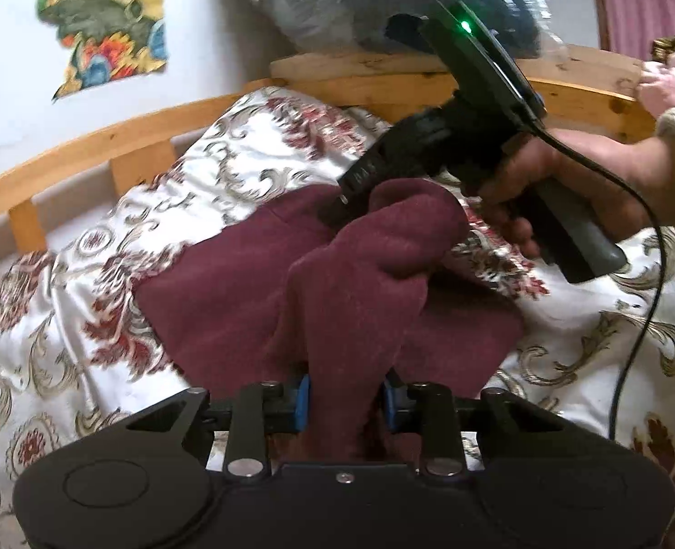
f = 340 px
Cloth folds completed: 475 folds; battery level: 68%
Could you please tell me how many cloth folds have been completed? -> 475 folds
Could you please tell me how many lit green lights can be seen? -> One green light
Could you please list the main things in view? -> Maroon cloth, patterned bedspread, wooden bed frame, black handheld device with a cable, a hand, clear plastic bag, colourful wall picture, black gripper
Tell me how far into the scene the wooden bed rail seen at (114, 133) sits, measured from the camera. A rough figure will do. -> 16 inches
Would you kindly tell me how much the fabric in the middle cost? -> I'm sorry, but I can't tell its price from a photo.
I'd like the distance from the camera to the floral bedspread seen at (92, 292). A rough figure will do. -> 11 inches
